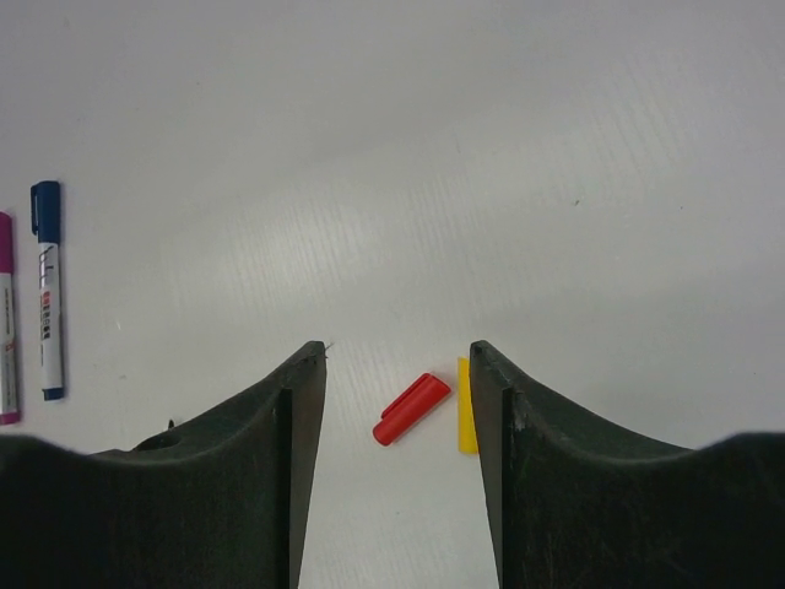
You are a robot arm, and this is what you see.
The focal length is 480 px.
If y coordinates were measured upward from the bottom edge of the photo, which of the pen at (44, 195) or the red cap at (429, 392) would have the larger y?
=> The pen
If a reach ended at the pen at (44, 195) instead of the red cap at (429, 392), which way must the arm go to fix it, left or right?
=> Right
If the pen at (44, 195) is struck on the side facing toward the yellow cap at (464, 423), which way does it get knocked from the camera's view, left or right?
=> Left
Would a line sliding down from the top of the photo reach the pen at (44, 195) before the yellow cap at (464, 423)?
=> Yes
